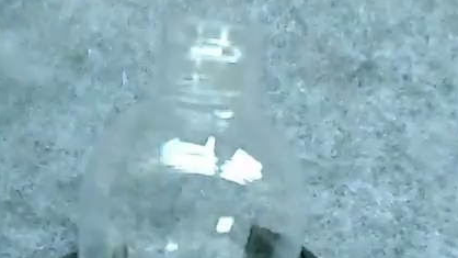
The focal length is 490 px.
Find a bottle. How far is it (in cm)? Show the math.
Position in the image: (192, 217)
Opposite edges: (79, 219), (302, 219)
Size in pixels = 302 - 79 = 223 px
Physical size: about 6.4 cm
Distance from the camera = focal length * physical size / size in pixels = 490 * 6.4 / 223 = 14.1 cm
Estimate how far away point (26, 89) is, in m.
0.141
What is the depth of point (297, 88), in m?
0.151
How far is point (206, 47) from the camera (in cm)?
15.0
